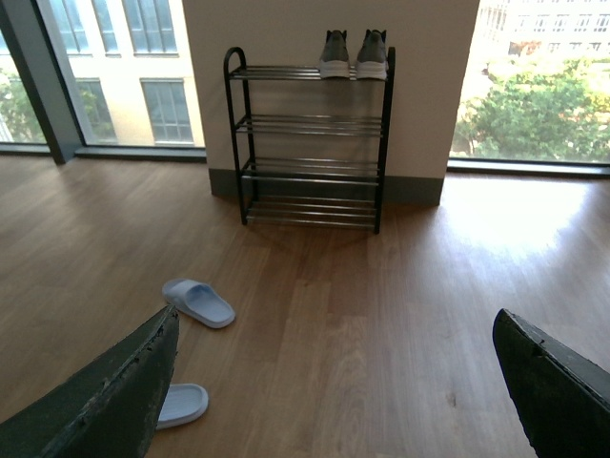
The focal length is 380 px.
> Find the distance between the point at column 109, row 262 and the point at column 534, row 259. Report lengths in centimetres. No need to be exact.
Roughly 128 cm in a straight line.
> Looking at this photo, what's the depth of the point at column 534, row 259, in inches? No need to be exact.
That's 45 in.
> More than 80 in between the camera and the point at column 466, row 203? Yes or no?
No.
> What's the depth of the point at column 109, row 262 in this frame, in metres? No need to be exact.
The depth is 1.13 m.
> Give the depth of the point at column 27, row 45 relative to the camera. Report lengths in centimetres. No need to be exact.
Estimated at 162 cm.
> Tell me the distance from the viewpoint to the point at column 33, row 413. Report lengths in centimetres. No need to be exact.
It's about 6 cm away.
